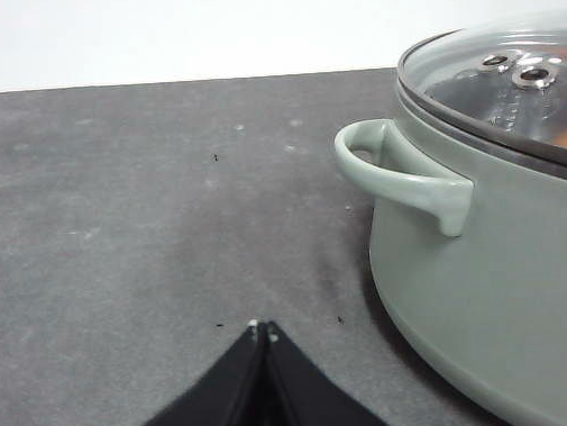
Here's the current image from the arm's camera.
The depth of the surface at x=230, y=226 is 40.1 cm.
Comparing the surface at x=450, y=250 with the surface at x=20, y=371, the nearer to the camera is the surface at x=450, y=250.
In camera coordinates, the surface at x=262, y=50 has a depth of 74.1 cm.
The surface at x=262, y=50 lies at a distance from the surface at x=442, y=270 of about 58.9 cm.
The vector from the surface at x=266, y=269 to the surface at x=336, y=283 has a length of 4.9 cm.
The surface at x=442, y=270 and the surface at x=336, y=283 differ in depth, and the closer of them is the surface at x=442, y=270.
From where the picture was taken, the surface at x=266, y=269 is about 35.1 cm away.
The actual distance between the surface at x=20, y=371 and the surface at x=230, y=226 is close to 18.1 cm.
